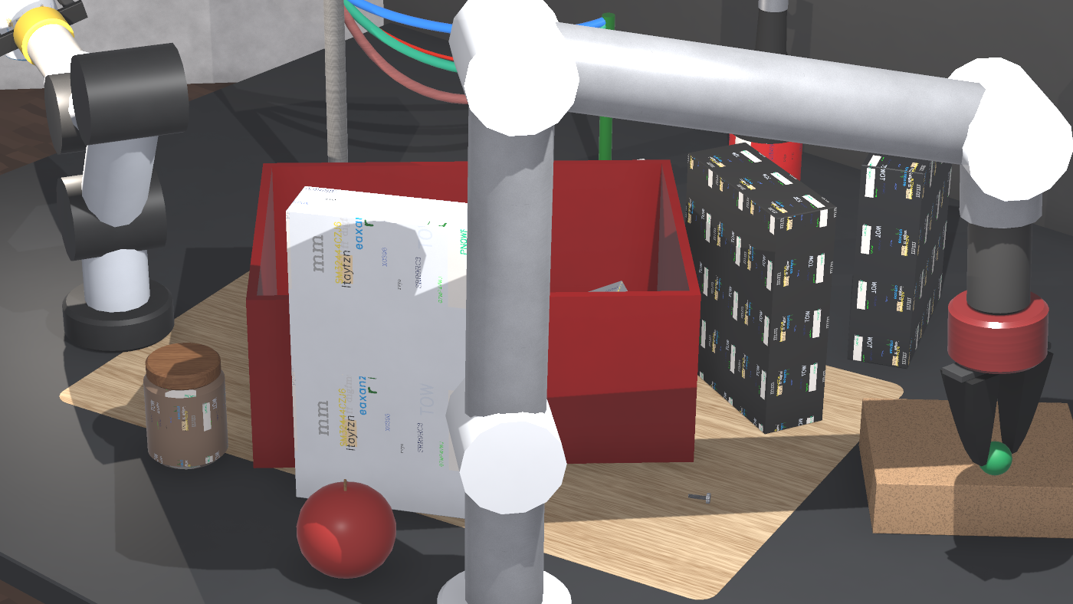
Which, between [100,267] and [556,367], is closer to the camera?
[556,367]

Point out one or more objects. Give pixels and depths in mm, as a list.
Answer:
- jar (185, 405): 2281 mm

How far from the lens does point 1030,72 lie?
274.5 centimetres

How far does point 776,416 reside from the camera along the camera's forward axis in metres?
2.382

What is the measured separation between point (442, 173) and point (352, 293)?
37.1 cm

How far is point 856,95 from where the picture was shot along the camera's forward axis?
1905mm

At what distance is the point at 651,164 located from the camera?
2.521 metres

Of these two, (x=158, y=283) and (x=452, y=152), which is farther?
(x=452, y=152)

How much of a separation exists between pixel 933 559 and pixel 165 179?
109.1cm

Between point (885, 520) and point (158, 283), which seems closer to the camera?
point (885, 520)

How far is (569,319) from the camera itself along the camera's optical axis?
226.7 centimetres

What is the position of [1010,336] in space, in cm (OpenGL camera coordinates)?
(37.0, -2.7, -199.9)

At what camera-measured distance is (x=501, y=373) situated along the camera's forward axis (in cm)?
194.5

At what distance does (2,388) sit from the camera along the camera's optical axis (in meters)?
2.449

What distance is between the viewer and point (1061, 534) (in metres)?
2.225

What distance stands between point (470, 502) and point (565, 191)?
0.587 m

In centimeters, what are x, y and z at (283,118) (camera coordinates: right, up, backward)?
(-30.2, 21.9, -305.6)

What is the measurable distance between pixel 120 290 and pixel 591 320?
516 millimetres
